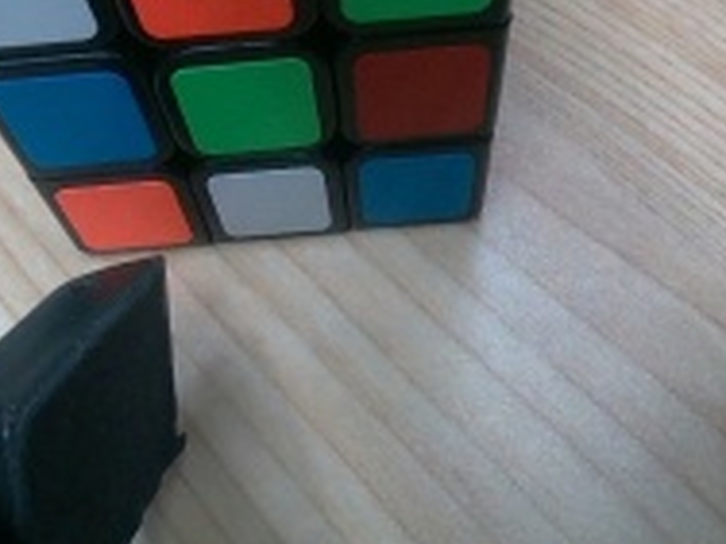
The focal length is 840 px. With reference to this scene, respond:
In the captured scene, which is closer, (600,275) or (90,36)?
(90,36)

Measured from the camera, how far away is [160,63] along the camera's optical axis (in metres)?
0.085

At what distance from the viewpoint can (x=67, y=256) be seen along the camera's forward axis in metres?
0.114

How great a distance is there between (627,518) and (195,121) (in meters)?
0.065

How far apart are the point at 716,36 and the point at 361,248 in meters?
0.068

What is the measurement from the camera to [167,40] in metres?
0.081

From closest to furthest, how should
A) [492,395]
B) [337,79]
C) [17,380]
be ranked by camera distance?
[17,380], [337,79], [492,395]

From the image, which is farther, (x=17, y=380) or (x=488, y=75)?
(x=488, y=75)

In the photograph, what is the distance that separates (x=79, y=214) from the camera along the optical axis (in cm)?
9.6

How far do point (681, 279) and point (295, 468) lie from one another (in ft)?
0.185

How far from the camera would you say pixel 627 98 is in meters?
0.125

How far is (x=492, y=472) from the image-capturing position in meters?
0.099

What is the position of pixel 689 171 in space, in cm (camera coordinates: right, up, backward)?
(4.7, 1.4, -11.9)

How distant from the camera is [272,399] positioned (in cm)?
10.4

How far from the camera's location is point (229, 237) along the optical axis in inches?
4.45

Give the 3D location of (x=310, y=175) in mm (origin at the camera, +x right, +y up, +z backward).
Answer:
(-6, 11, -92)

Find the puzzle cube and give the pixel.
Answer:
(206, 21)
